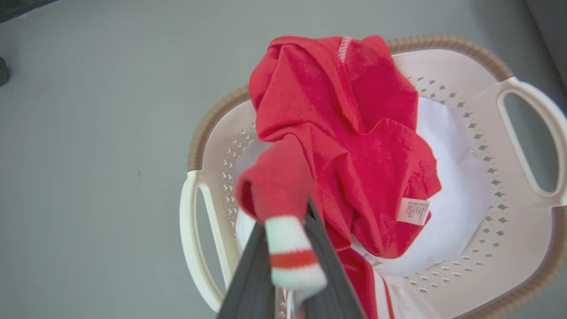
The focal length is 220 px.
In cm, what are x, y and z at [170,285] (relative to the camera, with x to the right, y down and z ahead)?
(-17.3, 17.7, 32.3)

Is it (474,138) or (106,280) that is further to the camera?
(106,280)

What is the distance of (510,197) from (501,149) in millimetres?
46

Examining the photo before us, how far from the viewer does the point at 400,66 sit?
0.721 ft

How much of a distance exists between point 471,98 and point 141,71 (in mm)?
466

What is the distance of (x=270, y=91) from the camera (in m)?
0.159

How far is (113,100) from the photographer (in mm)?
356

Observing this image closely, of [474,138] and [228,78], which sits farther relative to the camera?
[228,78]

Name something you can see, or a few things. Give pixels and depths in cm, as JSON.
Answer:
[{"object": "white perforated basket", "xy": [487, 133], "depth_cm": 20.2}]

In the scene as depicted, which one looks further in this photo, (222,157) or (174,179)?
(174,179)

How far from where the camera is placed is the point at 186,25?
14.39 inches

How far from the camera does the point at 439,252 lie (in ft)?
0.738

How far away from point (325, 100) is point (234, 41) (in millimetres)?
270

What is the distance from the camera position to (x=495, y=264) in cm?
17.8

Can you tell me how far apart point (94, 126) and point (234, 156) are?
28.7cm

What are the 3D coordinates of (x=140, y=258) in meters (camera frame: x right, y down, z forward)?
(-0.224, 0.139, 0.330)

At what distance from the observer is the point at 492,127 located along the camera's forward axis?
19.6cm

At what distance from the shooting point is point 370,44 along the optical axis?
0.182m
